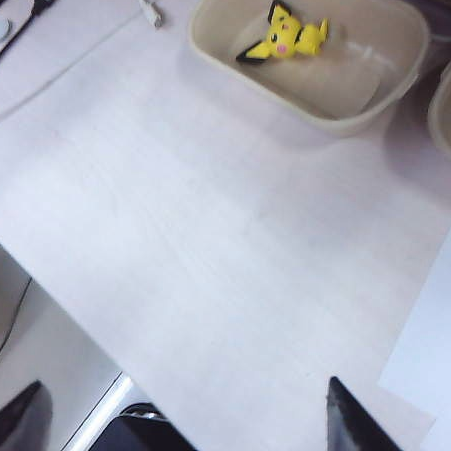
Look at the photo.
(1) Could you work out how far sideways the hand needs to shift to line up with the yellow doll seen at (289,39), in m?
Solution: 0.048 metres right.
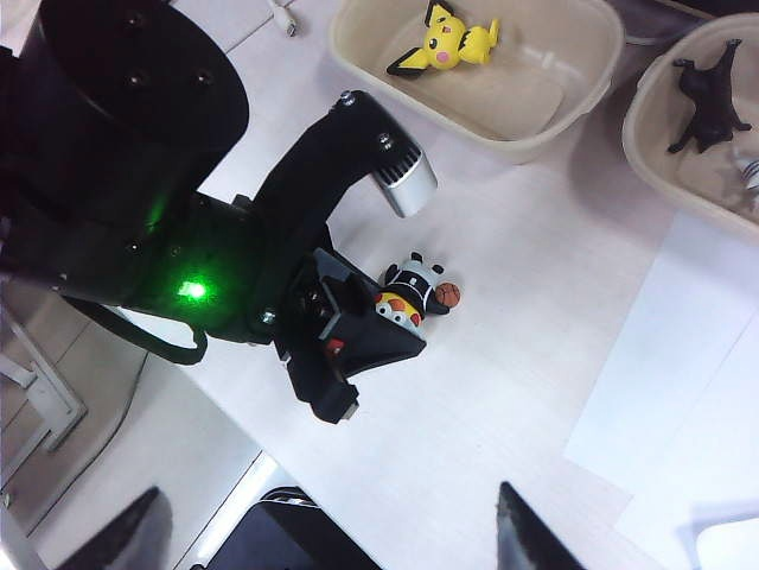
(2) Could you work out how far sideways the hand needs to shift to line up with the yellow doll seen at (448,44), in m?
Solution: 0.044 metres right.
